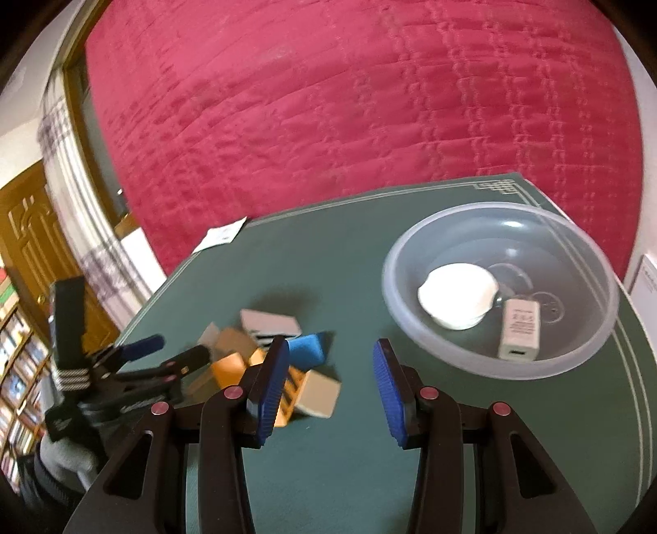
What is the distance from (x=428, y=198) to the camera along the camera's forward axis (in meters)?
0.393

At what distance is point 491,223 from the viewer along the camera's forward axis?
0.807ft

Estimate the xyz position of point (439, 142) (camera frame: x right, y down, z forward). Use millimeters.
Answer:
(216, -264, 409)

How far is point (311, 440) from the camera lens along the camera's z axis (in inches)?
5.95

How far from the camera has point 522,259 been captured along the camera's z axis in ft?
0.686

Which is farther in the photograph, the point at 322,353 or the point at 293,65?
the point at 293,65

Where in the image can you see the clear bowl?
(411, 312)

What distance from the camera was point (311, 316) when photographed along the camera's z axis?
259mm

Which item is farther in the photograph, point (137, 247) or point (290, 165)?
point (137, 247)

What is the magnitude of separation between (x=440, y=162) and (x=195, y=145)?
600 mm

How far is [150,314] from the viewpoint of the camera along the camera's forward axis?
0.408 metres

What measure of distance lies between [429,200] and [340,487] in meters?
0.407

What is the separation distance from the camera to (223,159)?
21.48 inches

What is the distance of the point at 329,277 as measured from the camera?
0.306 metres

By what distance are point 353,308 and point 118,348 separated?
0.826ft

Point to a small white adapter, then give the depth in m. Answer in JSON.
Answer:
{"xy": [520, 329], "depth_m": 0.136}

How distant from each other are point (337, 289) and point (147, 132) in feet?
2.570

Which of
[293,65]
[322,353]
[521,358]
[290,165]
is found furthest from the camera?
[290,165]

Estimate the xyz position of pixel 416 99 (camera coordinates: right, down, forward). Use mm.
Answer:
(165, -336, 369)
